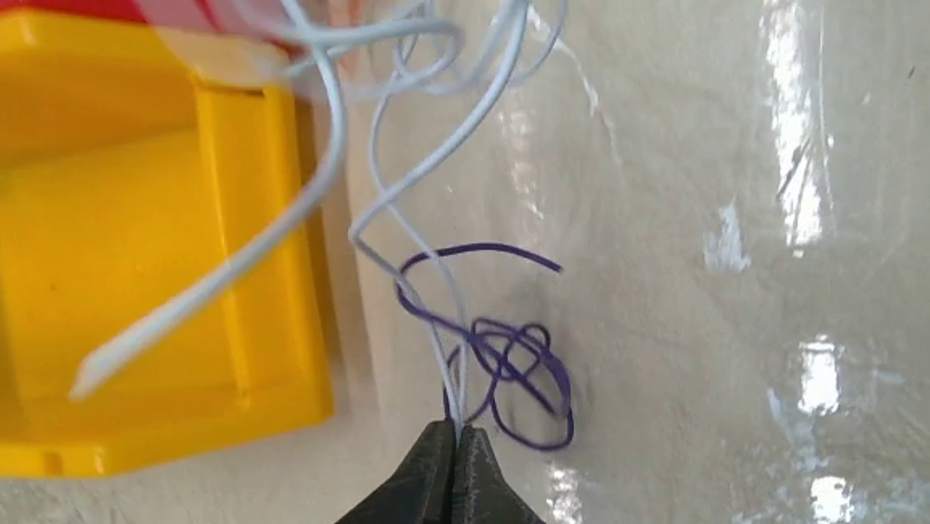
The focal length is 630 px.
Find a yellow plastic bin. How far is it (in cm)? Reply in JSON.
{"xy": [121, 171], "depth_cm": 24.4}
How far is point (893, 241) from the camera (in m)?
0.181
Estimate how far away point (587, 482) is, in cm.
21.2
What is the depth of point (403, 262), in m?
0.221
